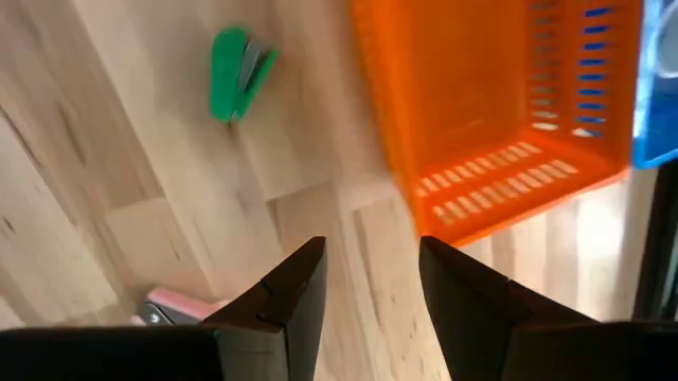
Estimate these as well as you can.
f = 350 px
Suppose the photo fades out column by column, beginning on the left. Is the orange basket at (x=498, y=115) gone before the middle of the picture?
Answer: no
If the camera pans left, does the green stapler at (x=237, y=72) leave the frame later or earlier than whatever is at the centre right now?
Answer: later
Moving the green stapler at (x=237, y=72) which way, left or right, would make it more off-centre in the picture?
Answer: left
